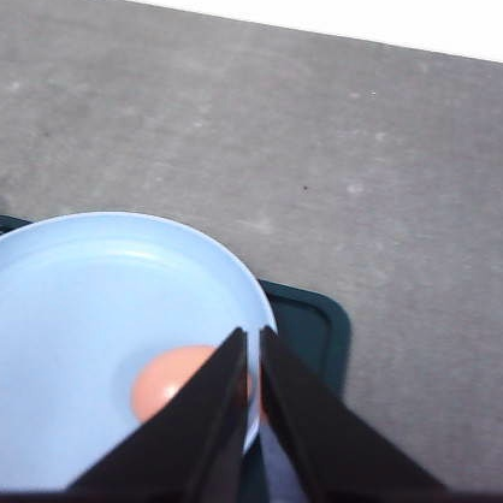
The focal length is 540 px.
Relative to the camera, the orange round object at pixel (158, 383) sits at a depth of 10 in.
